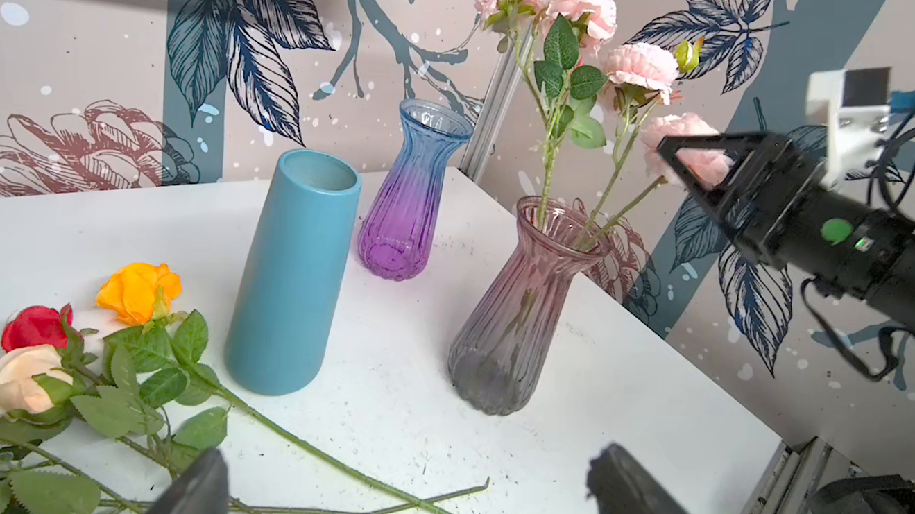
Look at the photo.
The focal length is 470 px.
- Gripper needs to go left or right to reach the blue cylinder vase at <308, 220>?
- Left.
- How far ahead of the fingertips is the blue cylinder vase at <308, 220>, measured along the gripper's pointing direction?
- 27.0 centimeters.
- How much left-right adjustment before the fingers are lined up with the pink vase at <497, 353>?
- 9.8 centimeters to the right.
